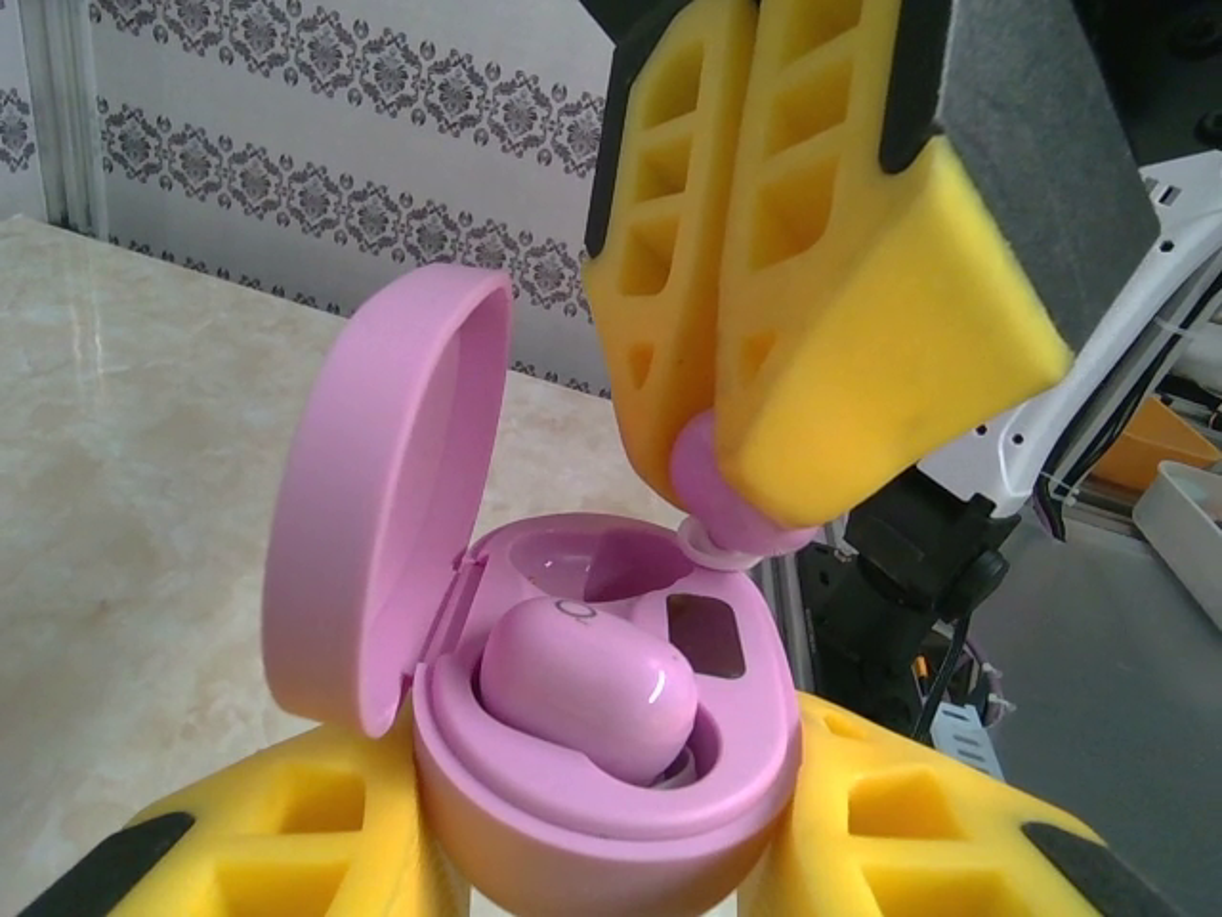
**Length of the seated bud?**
about 0.8 in

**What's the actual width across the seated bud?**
about 0.5 in

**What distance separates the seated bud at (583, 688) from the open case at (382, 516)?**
about 1.0 in

